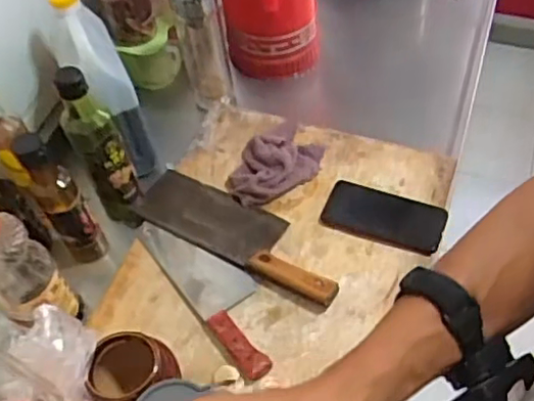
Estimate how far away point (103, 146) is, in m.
0.75
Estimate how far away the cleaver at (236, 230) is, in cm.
84.0
